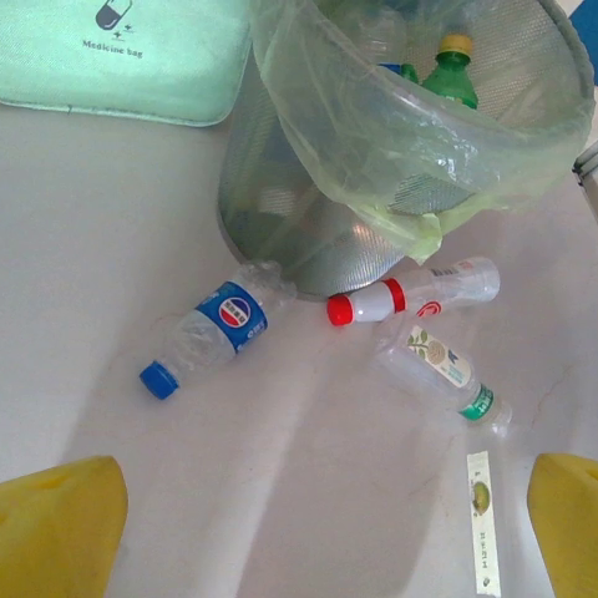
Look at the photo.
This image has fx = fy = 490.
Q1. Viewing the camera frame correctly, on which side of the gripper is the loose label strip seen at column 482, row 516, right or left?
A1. Right.

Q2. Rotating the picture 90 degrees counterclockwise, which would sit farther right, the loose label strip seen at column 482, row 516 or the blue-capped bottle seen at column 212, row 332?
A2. The loose label strip.

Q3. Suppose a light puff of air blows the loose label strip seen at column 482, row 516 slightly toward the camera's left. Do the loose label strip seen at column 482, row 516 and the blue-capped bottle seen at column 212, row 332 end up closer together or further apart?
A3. Closer together.

